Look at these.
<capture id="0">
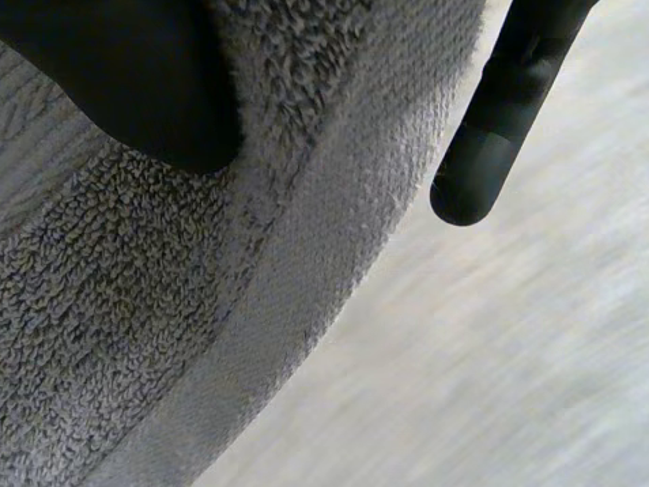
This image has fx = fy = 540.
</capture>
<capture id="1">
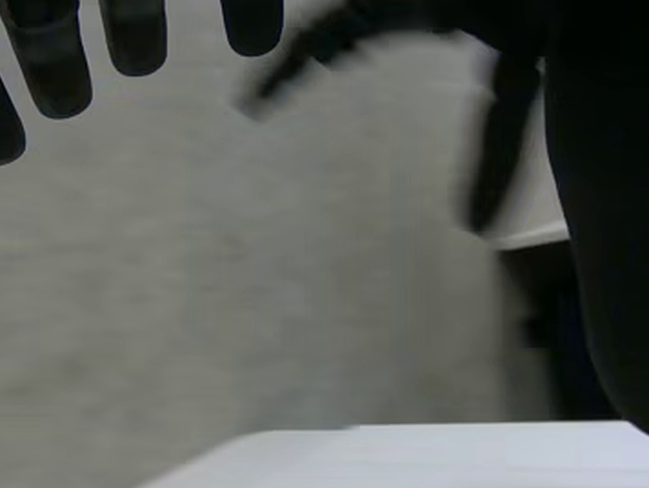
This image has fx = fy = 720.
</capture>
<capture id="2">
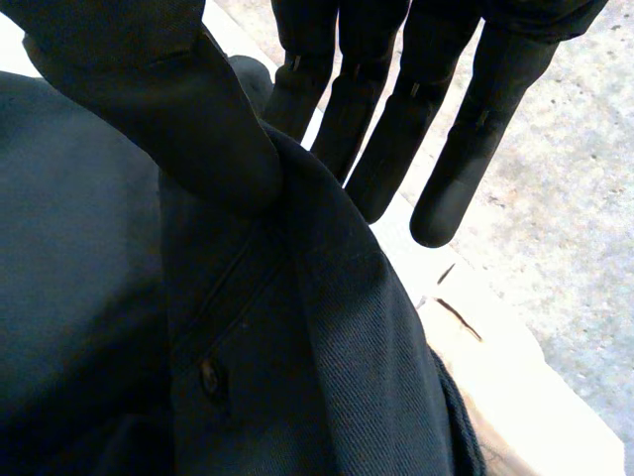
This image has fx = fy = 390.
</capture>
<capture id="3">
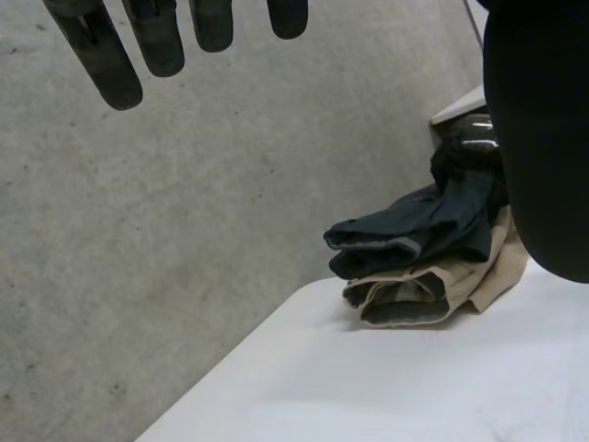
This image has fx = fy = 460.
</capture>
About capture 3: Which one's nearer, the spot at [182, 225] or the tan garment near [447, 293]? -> the tan garment near [447, 293]
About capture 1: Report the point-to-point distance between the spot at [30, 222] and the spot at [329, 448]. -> approx. 42.3 centimeters
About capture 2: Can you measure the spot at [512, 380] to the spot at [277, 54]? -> approx. 67.5 centimeters
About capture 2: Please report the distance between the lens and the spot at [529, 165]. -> approx. 60.0 centimeters
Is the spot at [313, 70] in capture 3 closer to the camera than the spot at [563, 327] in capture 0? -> no
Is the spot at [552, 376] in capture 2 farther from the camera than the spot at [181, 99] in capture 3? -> no
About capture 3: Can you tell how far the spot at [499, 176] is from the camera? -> approx. 59.6 centimeters
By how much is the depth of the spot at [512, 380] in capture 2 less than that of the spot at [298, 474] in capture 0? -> 27.6 centimeters
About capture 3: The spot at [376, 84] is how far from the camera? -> approx. 145.3 centimeters
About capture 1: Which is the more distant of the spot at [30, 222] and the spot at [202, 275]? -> the spot at [202, 275]
